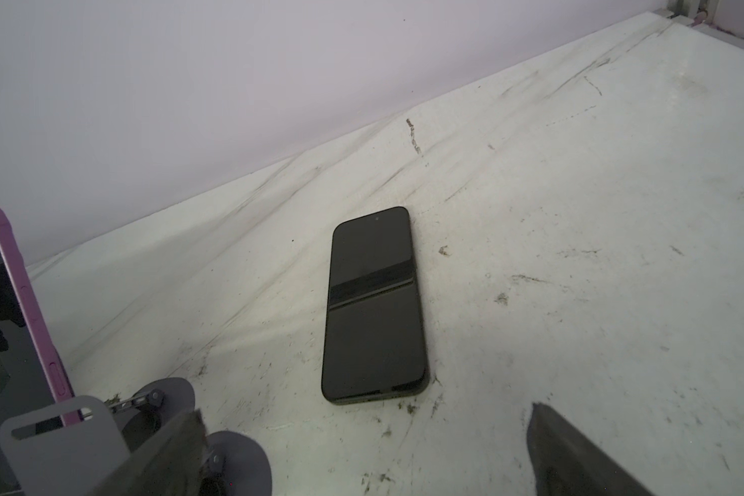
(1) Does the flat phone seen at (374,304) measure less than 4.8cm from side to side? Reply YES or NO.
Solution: NO
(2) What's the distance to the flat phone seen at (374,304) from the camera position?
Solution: 0.246m
